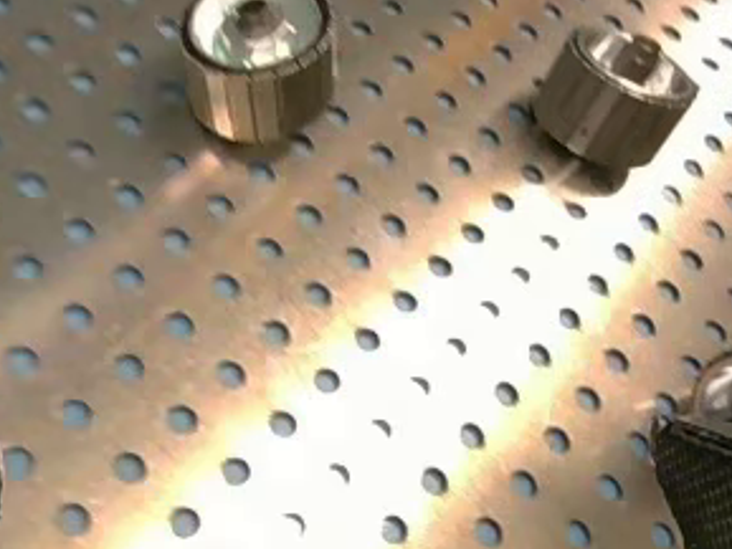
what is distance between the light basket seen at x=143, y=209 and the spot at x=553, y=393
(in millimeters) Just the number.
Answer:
not in this picture
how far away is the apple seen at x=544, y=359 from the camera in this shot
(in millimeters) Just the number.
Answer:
can't see any apple
